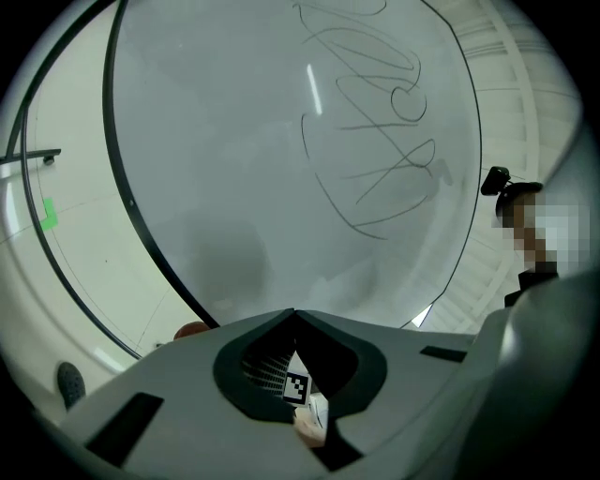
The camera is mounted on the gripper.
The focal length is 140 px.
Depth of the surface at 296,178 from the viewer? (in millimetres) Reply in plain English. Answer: That's 218 mm.
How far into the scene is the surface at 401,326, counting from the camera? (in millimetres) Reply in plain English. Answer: The depth is 489 mm.
